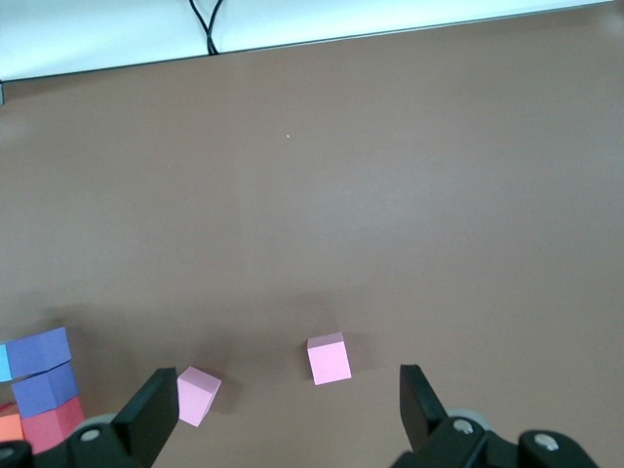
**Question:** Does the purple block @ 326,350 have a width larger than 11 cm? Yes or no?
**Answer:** No.

